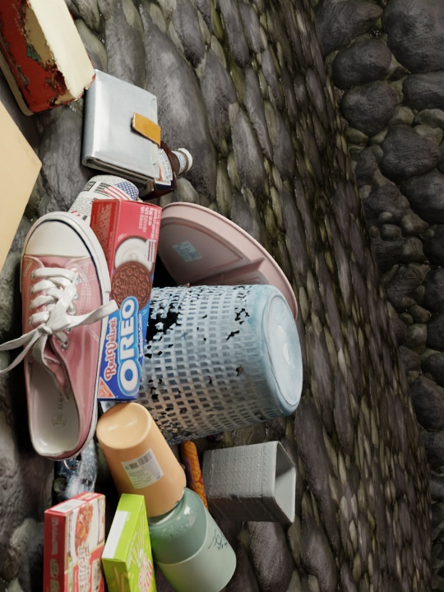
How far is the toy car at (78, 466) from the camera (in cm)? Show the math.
Edges: (91, 438), (55, 502)
Real size ~ 7.5 cm
Apparent size = sqrt((91 - 55)**2 + (502 - 438)**2) = 73 px
Focal length ~ 750 px
Distance = focal length * real size / apparent size = 750 * 7.5 / 73 = 77.1 cm
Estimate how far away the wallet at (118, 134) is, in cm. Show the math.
Edges: (120, 78), (120, 176)
Real size ~ 12.1 cm
Apparent size = 176 - 78 = 98 px
Distance = focal length * real size / apparent size = 750 * 12.1 / 98 = 92.6 cm
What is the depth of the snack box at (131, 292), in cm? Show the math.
Edges: (127, 200), (105, 400)
Real size ~ 21.1 cm
Apparent size = sqrt((127 - 105)**2 + (400 - 200)**2) = 201 px
Distance = focal length * real size / apparent size = 750 * 21.1 / 201 = 78.7 cm
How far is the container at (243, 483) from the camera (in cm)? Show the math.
Edges: (203, 482), (296, 482)
Real size ~ 13.1 cm
Apparent size = 296 - 203 = 93 px
Distance = focal length * real size / apparent size = 750 * 13.1 / 93 = 105.6 cm
